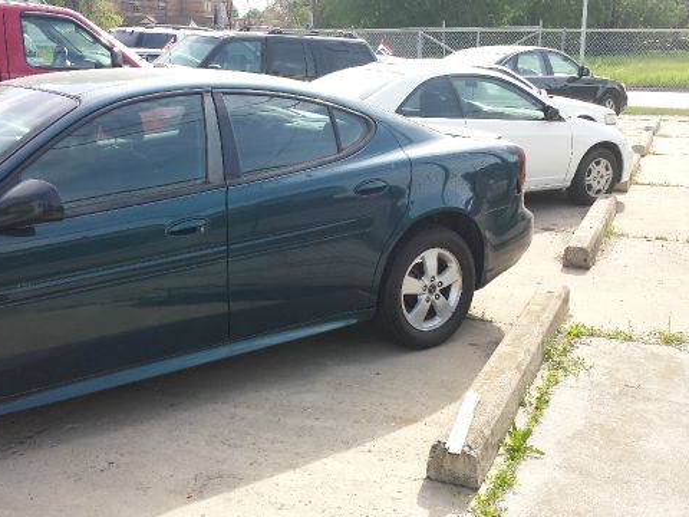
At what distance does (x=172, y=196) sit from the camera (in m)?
4.08

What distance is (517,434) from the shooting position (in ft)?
13.4

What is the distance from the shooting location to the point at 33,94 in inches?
170

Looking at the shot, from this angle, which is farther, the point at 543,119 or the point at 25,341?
the point at 543,119

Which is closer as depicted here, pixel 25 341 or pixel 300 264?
pixel 25 341

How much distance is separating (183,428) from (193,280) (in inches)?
27.6

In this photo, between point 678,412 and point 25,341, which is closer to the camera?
point 25,341

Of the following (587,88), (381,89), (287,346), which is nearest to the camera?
(287,346)

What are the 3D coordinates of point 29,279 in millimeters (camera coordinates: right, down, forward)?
(-1304, 86, 3669)

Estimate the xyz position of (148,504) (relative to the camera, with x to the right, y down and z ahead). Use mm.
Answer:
(-780, 980, 3540)

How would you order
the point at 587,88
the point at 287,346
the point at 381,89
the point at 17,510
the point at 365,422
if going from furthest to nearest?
the point at 587,88 → the point at 381,89 → the point at 287,346 → the point at 365,422 → the point at 17,510

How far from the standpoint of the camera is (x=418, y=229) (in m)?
5.05

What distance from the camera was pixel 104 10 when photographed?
41.5 metres

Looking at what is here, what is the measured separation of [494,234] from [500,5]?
139ft

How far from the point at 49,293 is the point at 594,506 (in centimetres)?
239

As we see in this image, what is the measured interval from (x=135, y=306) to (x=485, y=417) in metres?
1.62

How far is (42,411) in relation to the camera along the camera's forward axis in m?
4.33

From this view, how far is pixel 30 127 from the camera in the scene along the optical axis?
155 inches

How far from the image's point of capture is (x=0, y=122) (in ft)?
13.5

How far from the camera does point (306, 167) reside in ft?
15.1

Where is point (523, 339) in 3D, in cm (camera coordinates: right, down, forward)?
(96, 43, 480)

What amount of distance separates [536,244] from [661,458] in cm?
414

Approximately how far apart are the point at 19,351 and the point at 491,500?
6.67ft
